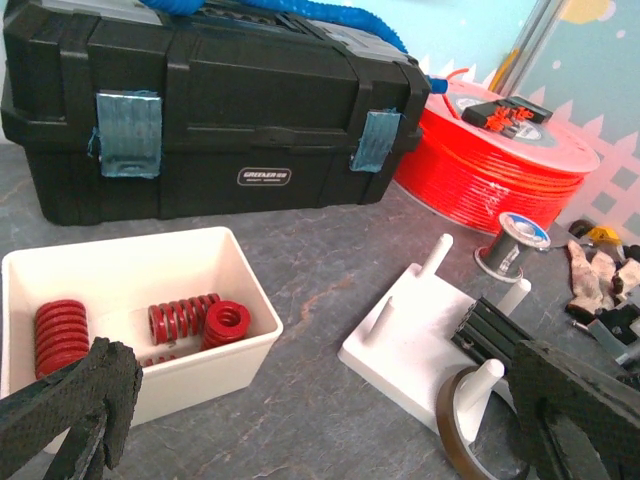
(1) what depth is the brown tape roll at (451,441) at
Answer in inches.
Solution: 11 inches, roughly.
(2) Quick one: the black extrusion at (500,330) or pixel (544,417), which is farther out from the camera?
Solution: Farther: the black extrusion at (500,330)
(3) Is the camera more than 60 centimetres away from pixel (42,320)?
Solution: no
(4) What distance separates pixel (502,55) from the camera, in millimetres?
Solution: Approximately 763 millimetres.
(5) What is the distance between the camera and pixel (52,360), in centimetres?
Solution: 24 centimetres or so.
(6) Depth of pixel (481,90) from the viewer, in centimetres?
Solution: The depth is 71 centimetres.
